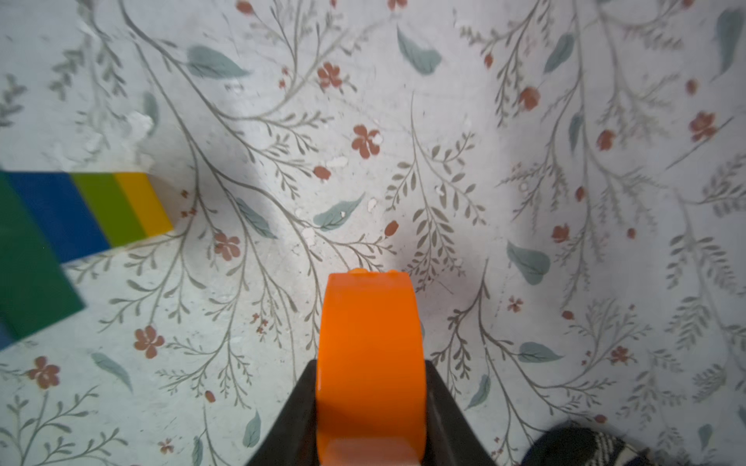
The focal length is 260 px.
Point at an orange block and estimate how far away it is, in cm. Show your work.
Location: (371, 390)
Endpoints: (317, 368), (424, 366)
Size in pixels = √((424 − 317)² + (368 − 366)²) = 107 px
Physical size ≈ 3.2 cm
Distance = focal length × physical size / size in pixels = 260 × 3.2 / 107 = 7.8 cm
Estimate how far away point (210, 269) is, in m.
0.15
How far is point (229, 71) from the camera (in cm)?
13.4
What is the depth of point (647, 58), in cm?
14.7
